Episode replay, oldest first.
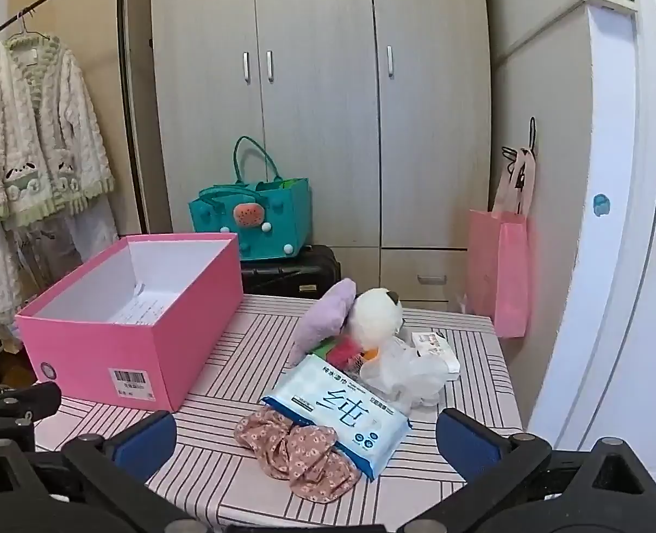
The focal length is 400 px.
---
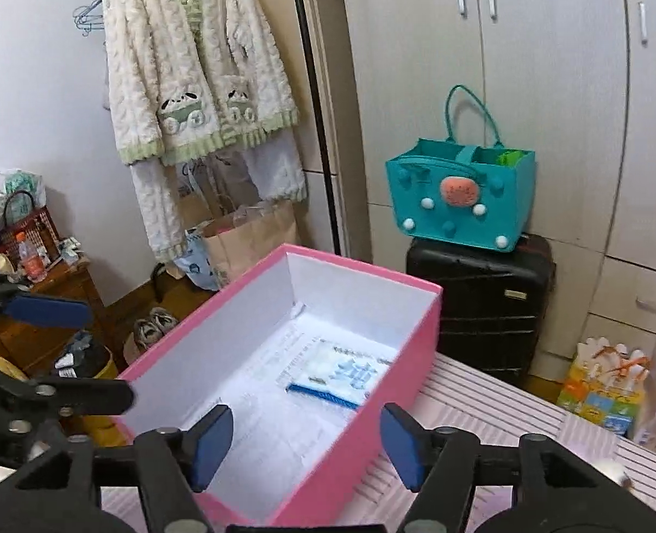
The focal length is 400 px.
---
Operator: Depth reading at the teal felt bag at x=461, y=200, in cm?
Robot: 82.2 cm
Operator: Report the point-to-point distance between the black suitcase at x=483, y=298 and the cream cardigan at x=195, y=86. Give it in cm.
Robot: 92.6 cm
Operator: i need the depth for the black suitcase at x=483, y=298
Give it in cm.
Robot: 89.1 cm
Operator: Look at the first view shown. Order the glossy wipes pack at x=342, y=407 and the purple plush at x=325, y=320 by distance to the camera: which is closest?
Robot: the glossy wipes pack
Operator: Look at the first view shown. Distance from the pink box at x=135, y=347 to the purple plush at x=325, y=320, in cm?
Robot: 19.9 cm
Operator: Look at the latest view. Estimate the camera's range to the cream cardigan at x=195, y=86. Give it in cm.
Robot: 100.1 cm
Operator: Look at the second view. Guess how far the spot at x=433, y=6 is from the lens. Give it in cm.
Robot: 80.9 cm
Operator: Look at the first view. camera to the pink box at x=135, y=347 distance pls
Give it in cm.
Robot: 35.5 cm
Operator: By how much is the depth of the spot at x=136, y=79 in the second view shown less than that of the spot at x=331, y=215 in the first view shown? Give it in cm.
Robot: 39.8 cm
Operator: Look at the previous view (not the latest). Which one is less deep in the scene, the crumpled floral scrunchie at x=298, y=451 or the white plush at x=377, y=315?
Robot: the crumpled floral scrunchie
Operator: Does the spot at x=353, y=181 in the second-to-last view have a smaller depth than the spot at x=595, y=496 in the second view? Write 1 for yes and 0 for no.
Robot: 0
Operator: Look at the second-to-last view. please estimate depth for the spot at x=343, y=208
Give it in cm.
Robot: 128.1 cm
